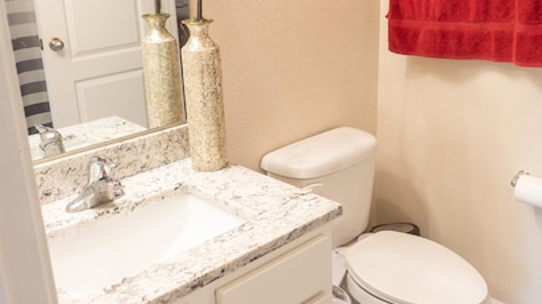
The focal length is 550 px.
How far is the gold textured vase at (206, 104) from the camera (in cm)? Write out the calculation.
Edges: (198, 19), (209, 171)
Physical size: about 39.7 cm
Size in the image = sqrt((209 - 198)^2 + (171 - 19)^2) = 152 px
Depth = focal length * physical size / size in the image = 550 * 39.7 / 152 = 143.7 cm
